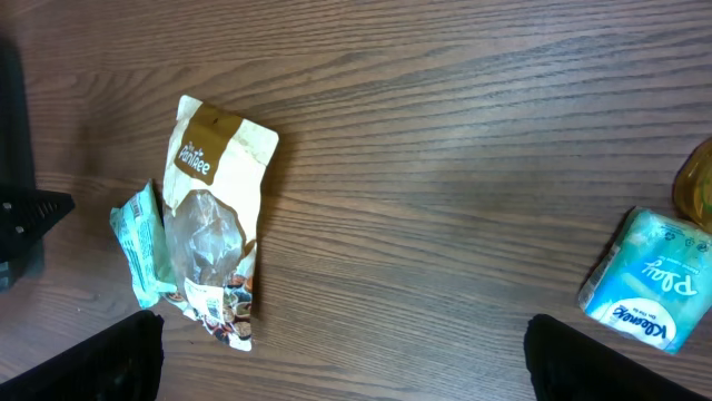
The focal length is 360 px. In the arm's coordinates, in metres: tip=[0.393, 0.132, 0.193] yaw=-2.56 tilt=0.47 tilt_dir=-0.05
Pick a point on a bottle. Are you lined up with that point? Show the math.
Bottle: pixel (693, 182)
Going straight down, the gripper lands at: (451, 206)
Gap right in the picture ~ 0.140 m
Gap up in the picture ~ 0.026 m
Picture right, in the arm's axes = (cos(yaw), sin(yaw)) = (cos(-2.56), sin(-2.56)) = (-0.836, -0.549)
Picture up, in the arm's axes = (-sin(yaw), cos(yaw)) = (0.549, -0.836)
Move = gap right * picture right + gap up * picture up = 0.140 * (-0.836, -0.549) + 0.026 * (0.549, -0.836) = (-0.103, -0.099) m
Goal = tip + move = (0.393, 0.132) + (-0.103, -0.099) = (0.290, 0.033) m
Distance to move = sqrt((-0.103)**2 + (-0.099)**2) = 0.143 m
Lined up (within 0.02 m)? 0.143 >= 0.02, so no
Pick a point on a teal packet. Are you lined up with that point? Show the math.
Teal packet: pixel (135, 221)
Going straight down, the gripper lands at: (451, 206)
Gap right in the picture ~ -0.335 m
Gap up in the picture ~ -0.037 m
Picture right, in the arm's axes = (cos(yaw), sin(yaw)) = (cos(-2.56), sin(-2.56)) = (-0.836, -0.549)
Picture up, in the arm's axes = (-sin(yaw), cos(yaw)) = (0.549, -0.836)
Move = gap right * picture right + gap up * picture up = -0.335 * (-0.836, -0.549) + (-0.037) * (0.549, -0.836) = (0.260, 0.215) m
Goal = tip + move = (0.393, 0.132) + (0.260, 0.215) = (0.653, 0.347) m
Distance to move = sqrt(0.260**2 + 0.215**2) = 0.337 m
Lined up (within 0.02 m)? 0.337 >= 0.02, so no
